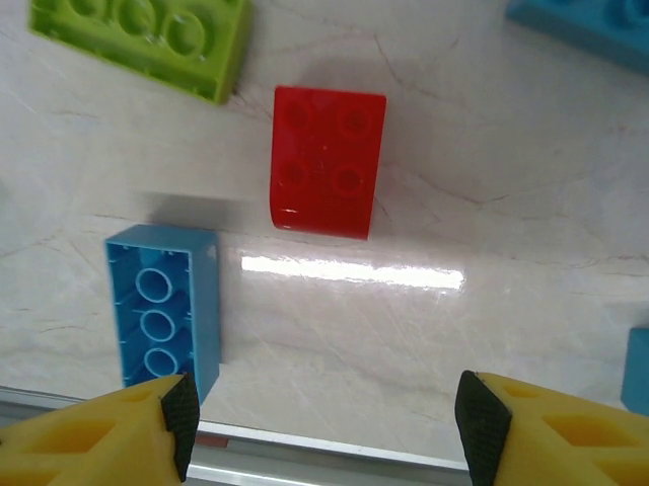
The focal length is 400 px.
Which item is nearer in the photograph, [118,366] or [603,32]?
[603,32]

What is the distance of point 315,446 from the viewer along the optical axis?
177mm

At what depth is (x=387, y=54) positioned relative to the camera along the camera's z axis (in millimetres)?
121

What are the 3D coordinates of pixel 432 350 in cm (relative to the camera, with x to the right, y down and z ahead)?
(4.3, 4.1, 15.2)

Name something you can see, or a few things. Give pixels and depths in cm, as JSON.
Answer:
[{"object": "red brick", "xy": [328, 162], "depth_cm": 11.6}, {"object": "upturned blue brick", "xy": [162, 309], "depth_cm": 13.9}]

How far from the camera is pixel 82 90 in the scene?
0.457 ft

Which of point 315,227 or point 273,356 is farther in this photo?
point 273,356

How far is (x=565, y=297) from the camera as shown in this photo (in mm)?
137

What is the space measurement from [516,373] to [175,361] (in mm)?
127

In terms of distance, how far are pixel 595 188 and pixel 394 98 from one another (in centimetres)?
6.9

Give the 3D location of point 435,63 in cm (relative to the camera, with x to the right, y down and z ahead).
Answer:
(3.5, -5.5, 12.0)

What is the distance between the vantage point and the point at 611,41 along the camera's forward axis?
0.329 feet

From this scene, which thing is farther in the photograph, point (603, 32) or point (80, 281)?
point (80, 281)

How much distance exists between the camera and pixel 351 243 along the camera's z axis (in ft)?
0.468

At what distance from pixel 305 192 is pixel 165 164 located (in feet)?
0.190

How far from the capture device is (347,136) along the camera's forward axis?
11.2cm

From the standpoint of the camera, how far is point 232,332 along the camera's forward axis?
0.163m

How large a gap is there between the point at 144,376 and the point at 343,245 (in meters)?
0.093
